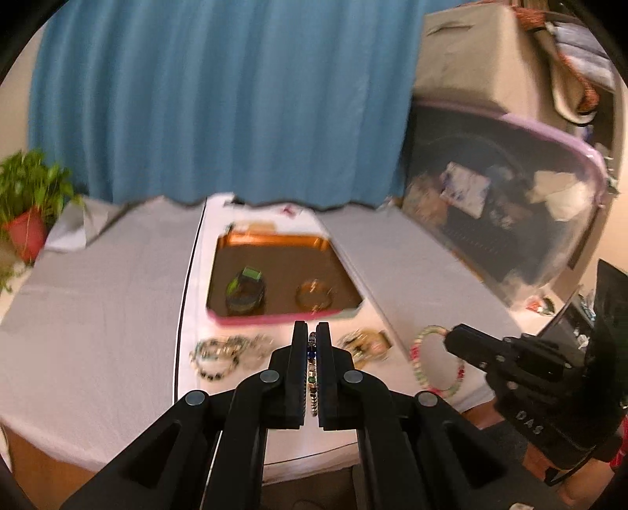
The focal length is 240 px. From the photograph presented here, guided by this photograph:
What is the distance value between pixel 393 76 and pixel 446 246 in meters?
0.56

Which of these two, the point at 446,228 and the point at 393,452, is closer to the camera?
the point at 393,452

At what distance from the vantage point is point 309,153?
2.047 feet

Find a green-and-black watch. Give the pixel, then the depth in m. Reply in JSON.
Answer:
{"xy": [245, 289], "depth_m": 0.376}

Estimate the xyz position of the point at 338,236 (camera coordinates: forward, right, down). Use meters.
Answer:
(0.619, 0.068, -0.077)

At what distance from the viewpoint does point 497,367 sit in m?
0.12

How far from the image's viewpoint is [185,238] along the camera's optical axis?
51.3cm

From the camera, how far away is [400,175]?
31.77 inches

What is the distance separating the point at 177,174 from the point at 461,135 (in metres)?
0.81

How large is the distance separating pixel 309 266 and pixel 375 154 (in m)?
0.46

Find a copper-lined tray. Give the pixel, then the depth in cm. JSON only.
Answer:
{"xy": [275, 239], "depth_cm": 55.3}

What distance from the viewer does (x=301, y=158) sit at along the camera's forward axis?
2.065 feet

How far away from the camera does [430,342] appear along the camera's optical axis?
0.36 m

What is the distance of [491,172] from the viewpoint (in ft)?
1.46

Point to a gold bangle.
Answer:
(314,294)

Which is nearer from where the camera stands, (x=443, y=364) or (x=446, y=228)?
(x=443, y=364)

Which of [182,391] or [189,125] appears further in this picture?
[189,125]

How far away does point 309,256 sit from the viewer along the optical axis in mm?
525

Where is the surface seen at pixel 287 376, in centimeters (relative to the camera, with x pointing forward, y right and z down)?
(8.0, -0.9, 3.9)

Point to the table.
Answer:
[97, 314]

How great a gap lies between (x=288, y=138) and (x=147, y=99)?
440 mm
